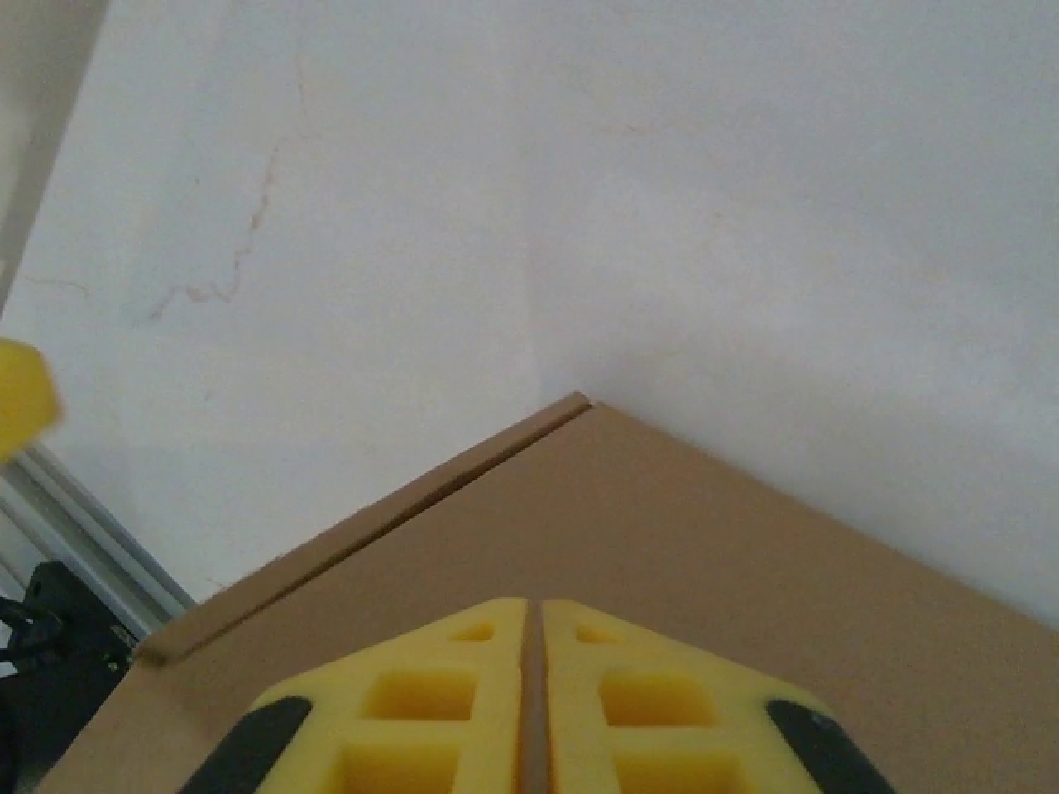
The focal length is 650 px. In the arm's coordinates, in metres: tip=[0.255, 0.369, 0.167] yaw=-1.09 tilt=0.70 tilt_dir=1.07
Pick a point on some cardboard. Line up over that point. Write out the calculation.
Cardboard: at (583, 505)
Going straight down, the gripper lands at: (653, 564)
Offset right in the image ~ -0.022 m
Offset up in the image ~ 0.012 m
Image right, in the arm's axes = (cos(yaw), sin(yaw)) = (cos(-1.09), sin(-1.09)) = (0.462, -0.887)
Image up, in the arm's axes = (-sin(yaw), cos(yaw)) = (0.887, 0.462)
Move = offset right * image right + offset up * image up = -0.022 * (0.462, -0.887) + 0.012 * (0.887, 0.462) = (0.000, 0.025) m
New position = tip + move = (0.255, 0.369) + (0.000, 0.025) = (0.255, 0.394) m
Distance to move = sqrt(0.000**2 + 0.025**2) = 0.025 m
Lined up already (within 0.02 m)? 0.025 >= 0.02, so no
